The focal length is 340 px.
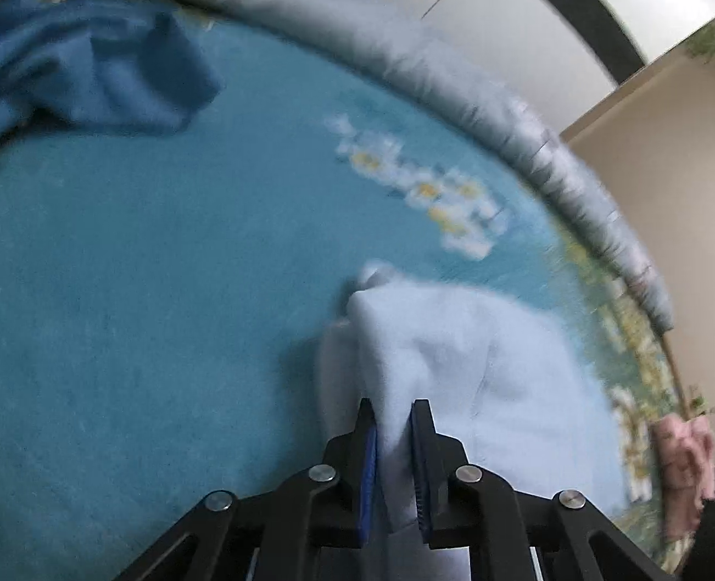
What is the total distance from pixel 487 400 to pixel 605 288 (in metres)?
0.558

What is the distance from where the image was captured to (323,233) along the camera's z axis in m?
0.191

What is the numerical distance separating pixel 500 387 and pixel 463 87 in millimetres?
443

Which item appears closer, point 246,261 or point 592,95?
point 246,261

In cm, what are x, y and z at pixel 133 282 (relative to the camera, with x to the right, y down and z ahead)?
(-9.3, -0.5, 11.6)

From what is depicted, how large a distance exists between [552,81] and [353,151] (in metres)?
1.754

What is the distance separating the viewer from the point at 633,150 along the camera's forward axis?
6.528 feet

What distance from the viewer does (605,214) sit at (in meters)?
0.554

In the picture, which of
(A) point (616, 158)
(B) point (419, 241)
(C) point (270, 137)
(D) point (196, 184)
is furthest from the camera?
(A) point (616, 158)

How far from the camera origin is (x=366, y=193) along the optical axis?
0.238m

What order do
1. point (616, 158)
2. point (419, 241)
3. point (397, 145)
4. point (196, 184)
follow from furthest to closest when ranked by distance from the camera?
point (616, 158)
point (397, 145)
point (419, 241)
point (196, 184)

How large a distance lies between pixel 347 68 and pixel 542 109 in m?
1.642

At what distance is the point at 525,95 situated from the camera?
54.78 inches

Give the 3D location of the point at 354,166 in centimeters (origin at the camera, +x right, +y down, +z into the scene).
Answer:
(-0.4, -9.6, 24.8)

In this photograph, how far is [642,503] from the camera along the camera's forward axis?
0.757 ft

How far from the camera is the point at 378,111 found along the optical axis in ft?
1.084

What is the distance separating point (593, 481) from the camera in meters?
0.200

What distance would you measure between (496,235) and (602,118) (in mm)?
3550

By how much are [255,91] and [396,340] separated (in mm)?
242

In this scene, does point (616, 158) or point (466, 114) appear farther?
point (616, 158)

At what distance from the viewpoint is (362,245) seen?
20.5cm

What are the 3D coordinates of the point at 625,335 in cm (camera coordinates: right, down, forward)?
(47.7, 7.3, 45.1)

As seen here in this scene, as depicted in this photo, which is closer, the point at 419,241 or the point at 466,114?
the point at 419,241
